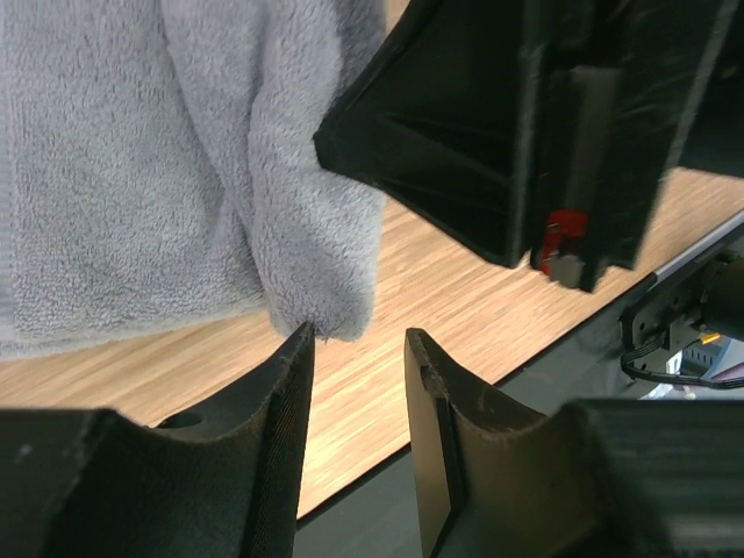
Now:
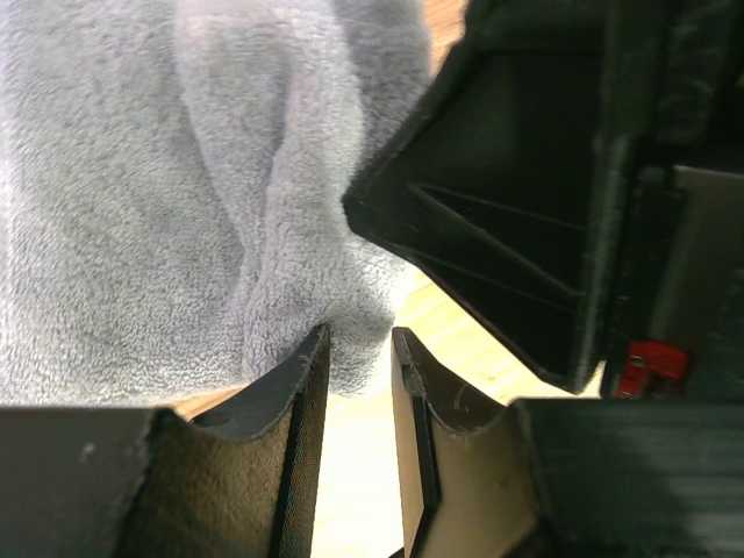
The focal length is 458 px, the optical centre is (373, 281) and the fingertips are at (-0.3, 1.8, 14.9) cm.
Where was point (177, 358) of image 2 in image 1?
[166, 287]
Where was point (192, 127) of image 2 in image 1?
[176, 78]
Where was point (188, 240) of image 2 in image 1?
[172, 183]
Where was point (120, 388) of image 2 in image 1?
[118, 314]
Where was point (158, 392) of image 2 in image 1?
[151, 318]
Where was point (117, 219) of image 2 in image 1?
[109, 163]
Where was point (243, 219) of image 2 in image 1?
[223, 162]
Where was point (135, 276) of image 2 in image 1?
[126, 215]
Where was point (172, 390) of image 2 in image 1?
[163, 316]
